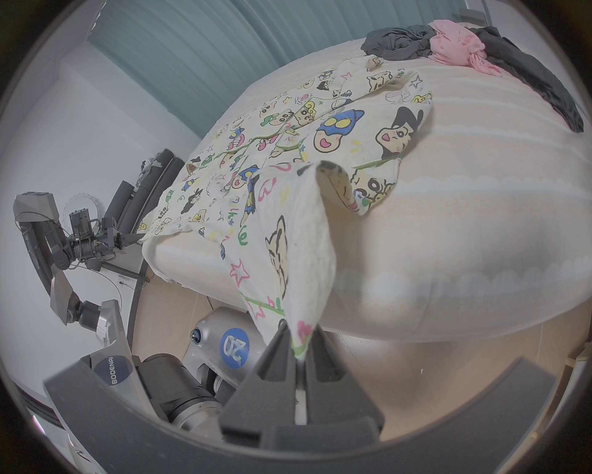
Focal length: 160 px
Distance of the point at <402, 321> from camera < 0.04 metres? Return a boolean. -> False
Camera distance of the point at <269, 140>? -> Approximately 24.3 centimetres.
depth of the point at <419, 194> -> Approximately 10.3 centimetres.
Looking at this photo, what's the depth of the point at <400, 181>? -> Approximately 11.4 centimetres.
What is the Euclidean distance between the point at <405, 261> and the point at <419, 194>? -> Approximately 5.5 centimetres.
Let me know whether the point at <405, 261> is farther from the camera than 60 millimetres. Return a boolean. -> True
